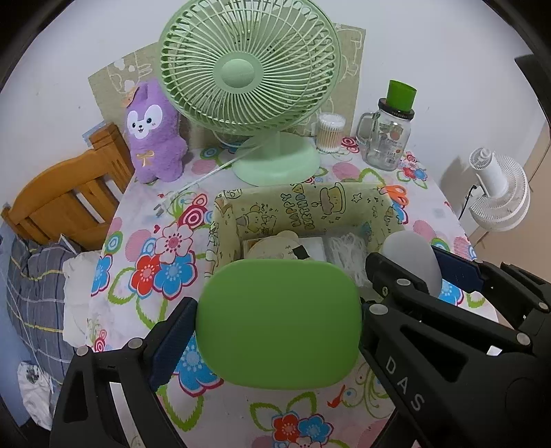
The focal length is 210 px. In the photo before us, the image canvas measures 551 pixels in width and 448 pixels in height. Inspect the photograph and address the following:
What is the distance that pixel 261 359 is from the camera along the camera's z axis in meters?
0.09

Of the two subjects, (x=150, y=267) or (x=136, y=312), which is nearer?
(x=136, y=312)

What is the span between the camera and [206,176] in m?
0.38

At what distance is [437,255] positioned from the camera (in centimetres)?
11.7

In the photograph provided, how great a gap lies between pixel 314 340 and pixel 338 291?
0.03 m

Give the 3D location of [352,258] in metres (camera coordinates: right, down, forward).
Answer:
(0.093, 0.022, 0.254)

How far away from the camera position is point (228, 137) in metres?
0.43

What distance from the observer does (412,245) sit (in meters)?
0.12

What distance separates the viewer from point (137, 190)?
0.38 metres

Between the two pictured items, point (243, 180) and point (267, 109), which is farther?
point (243, 180)

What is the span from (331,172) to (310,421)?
0.40 metres

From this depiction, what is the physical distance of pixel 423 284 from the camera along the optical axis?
7.9 centimetres

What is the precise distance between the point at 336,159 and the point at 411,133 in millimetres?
295

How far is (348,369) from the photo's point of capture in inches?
3.54

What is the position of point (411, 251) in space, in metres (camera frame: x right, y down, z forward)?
(0.086, 0.007, 0.117)

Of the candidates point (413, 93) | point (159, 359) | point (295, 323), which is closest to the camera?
point (159, 359)

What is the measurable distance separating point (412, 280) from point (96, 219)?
34.53 inches

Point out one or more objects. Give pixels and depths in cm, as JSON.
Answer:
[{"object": "green rounded case", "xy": [279, 324], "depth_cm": 10.0}]
